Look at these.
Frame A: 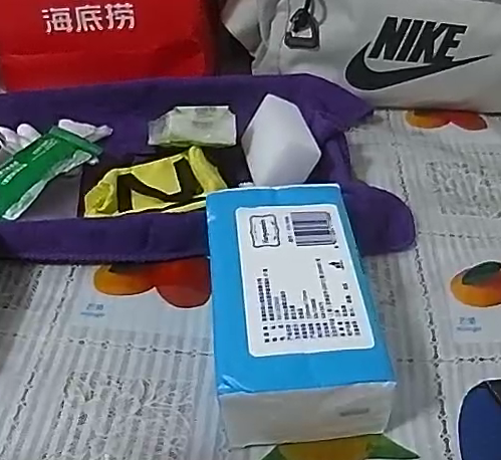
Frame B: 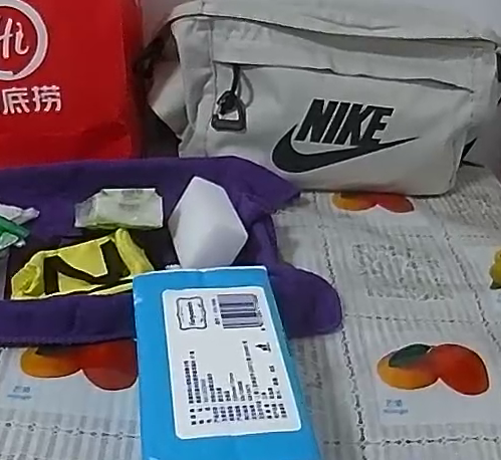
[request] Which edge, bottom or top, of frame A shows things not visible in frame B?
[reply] bottom
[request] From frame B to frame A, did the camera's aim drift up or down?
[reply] down
